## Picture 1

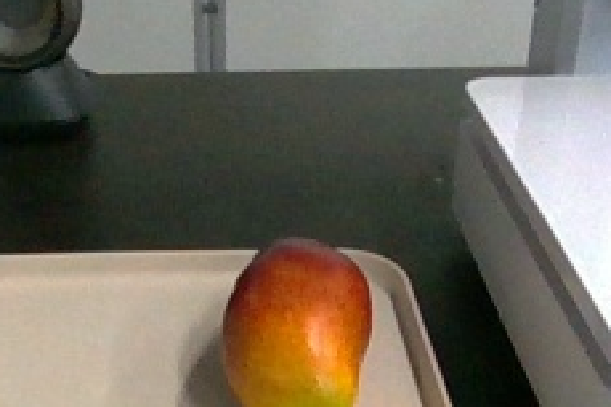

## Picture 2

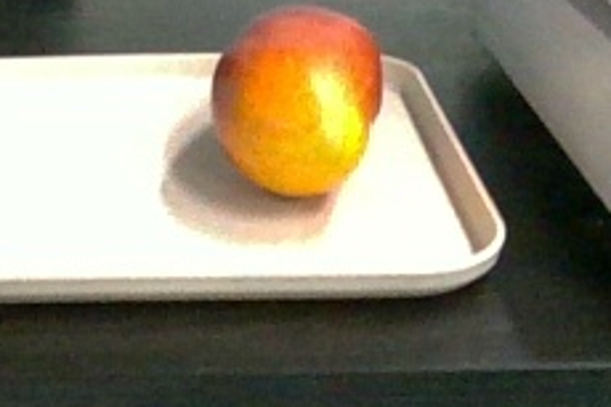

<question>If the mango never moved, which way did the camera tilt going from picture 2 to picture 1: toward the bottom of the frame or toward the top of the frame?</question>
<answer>toward the top of the frame</answer>
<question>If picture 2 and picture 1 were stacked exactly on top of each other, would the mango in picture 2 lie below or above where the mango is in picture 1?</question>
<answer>above</answer>
